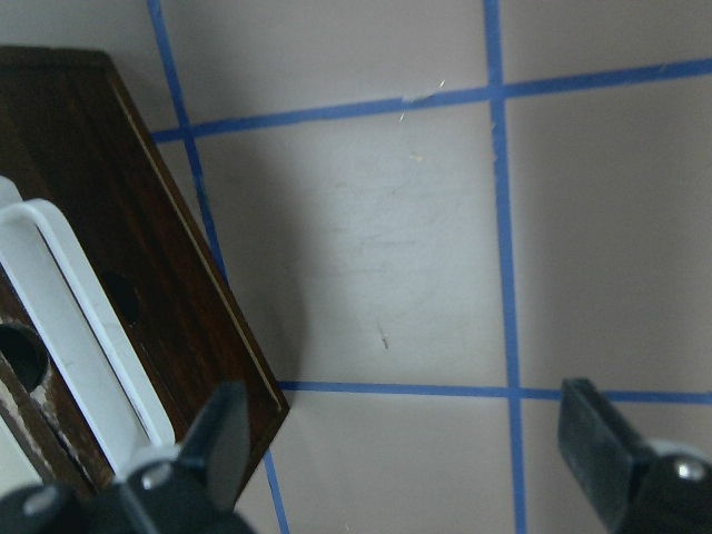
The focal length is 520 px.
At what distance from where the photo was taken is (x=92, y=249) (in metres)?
0.34

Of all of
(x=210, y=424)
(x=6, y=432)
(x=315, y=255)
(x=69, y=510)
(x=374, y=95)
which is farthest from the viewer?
(x=315, y=255)

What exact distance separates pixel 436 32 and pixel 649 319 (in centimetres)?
24.8

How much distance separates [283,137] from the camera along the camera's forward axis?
39.4 centimetres

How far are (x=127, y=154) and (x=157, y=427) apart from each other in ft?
0.70

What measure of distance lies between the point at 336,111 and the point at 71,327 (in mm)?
225

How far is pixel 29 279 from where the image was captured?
0.888ft

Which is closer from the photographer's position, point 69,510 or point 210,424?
point 69,510

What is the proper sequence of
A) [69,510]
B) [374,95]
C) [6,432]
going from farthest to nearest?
[374,95], [6,432], [69,510]

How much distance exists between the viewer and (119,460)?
0.28 m

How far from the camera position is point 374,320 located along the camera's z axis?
0.42 m

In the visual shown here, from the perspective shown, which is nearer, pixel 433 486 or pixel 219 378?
pixel 219 378

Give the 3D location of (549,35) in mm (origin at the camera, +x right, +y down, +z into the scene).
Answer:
(121, -150, 329)

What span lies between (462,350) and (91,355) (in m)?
0.26

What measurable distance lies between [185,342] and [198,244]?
0.08 metres

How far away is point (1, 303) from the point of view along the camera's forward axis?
27.6 cm

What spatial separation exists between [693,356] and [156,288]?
1.283ft

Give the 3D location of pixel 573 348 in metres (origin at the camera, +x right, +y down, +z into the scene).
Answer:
(0.160, 0.060, 0.386)

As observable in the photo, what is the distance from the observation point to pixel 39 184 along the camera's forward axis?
0.32 metres

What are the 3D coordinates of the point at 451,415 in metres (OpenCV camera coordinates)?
(0.077, 0.123, 0.433)

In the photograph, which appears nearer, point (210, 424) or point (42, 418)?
point (210, 424)

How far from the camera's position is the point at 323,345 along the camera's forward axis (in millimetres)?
442

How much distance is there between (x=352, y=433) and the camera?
47.0 centimetres
